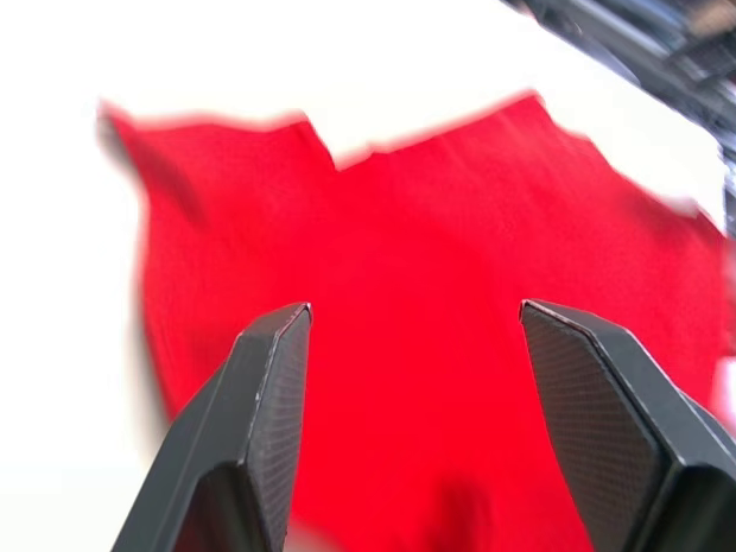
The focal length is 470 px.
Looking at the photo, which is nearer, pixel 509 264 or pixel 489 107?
pixel 509 264

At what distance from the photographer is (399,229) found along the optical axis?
9.26 inches

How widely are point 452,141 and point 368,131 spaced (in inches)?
2.42

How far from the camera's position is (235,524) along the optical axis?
6.0 cm

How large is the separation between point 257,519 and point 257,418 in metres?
0.013

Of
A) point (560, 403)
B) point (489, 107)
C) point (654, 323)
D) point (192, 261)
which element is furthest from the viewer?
point (489, 107)

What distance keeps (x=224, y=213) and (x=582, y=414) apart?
0.169m

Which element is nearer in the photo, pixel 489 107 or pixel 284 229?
pixel 284 229

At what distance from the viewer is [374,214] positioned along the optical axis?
0.780ft

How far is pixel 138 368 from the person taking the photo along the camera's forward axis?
0.150 metres

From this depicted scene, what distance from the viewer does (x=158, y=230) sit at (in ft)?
0.619

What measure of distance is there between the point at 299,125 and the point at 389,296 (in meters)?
0.125

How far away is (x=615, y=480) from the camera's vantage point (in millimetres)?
65

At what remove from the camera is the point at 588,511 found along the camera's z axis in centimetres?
7.2

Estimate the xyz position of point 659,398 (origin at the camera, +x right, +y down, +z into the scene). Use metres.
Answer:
(0.039, 0.016, 0.062)

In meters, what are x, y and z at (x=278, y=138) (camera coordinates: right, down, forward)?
(-0.048, -0.074, 0.252)

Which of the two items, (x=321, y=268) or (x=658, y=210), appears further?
(x=658, y=210)

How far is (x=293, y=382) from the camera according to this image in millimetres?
81

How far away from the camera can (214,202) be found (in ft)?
0.675

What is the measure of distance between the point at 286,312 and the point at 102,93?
20.9 centimetres

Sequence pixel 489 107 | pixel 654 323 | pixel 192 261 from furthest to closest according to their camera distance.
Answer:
1. pixel 489 107
2. pixel 654 323
3. pixel 192 261

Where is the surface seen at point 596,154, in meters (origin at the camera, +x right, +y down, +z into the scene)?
(0.185, -0.098, 0.378)

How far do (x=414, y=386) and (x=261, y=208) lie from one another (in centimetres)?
10.4
